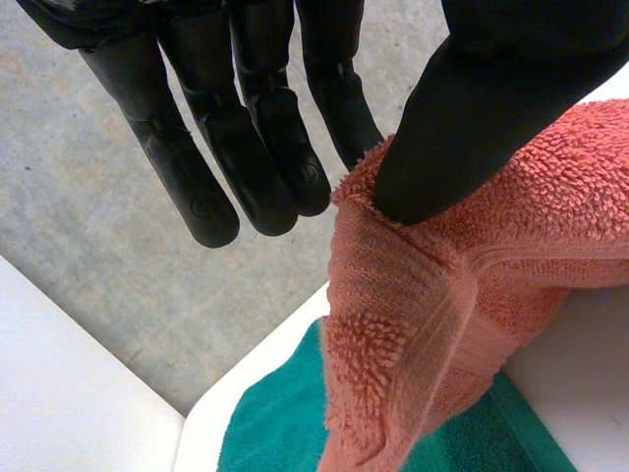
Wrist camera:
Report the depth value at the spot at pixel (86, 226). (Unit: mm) Around 625 mm.
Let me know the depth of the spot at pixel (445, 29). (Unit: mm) The camera is 700 mm from the spot at pixel (445, 29).
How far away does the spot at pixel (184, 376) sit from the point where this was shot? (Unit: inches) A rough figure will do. It's 27 in away.
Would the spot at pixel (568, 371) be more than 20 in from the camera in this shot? no
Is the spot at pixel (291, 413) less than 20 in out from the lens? yes
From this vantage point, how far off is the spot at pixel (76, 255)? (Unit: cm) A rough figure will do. About 63 cm from the camera.
